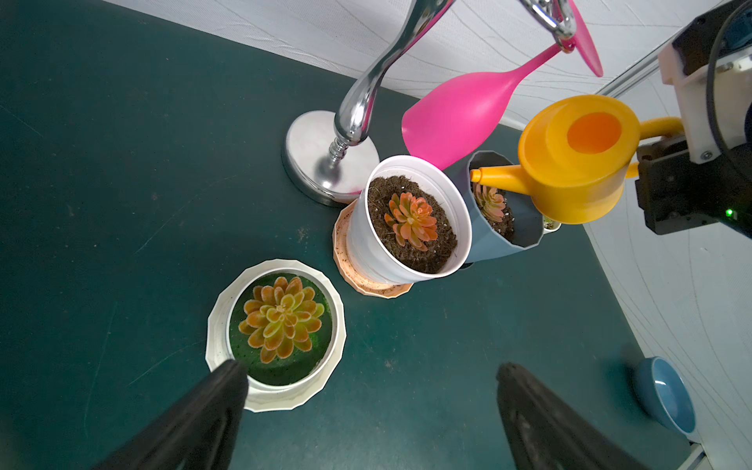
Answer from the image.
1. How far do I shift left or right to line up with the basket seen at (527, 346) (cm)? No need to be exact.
No basket in view, so I can't say.
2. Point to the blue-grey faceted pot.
(488, 248)
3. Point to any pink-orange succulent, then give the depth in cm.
(490, 201), 35cm
